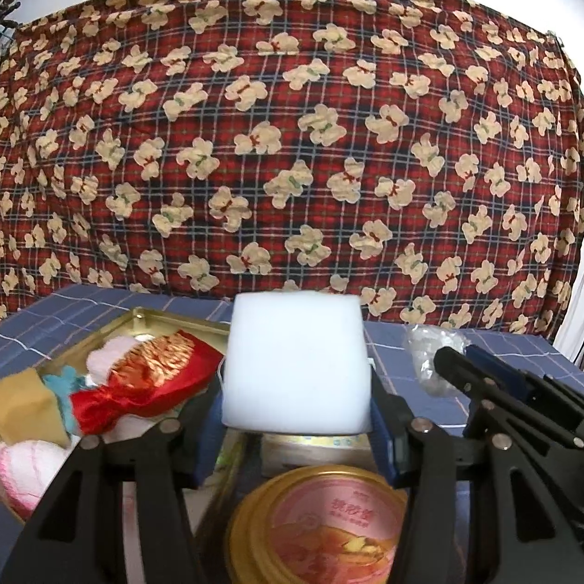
Determine whether the white sponge block seen at (297, 368) is narrower than 3 centimetres. (yes/no)
=> No.
How far is the red brocade pouch seen at (166, 370) away from the white sponge block seen at (297, 368) in centimetres? Just the number.
=> 9.8
Please tell me whether the white sponge block seen at (297, 368) or the red brocade pouch seen at (166, 370) is farther from the camera.
=> red brocade pouch
